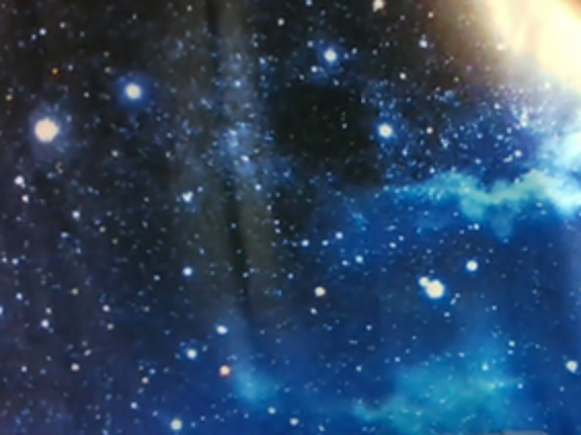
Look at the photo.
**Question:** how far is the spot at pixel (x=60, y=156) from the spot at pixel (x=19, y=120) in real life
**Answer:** 0.022 m

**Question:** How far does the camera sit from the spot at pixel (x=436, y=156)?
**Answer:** 0.382 m

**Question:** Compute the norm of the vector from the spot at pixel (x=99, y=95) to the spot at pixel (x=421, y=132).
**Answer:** 0.132 m

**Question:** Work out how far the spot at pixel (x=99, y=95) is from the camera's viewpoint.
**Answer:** 0.402 m

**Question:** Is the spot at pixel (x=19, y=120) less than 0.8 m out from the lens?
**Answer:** yes

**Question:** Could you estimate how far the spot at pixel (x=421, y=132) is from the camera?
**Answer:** 0.384 m

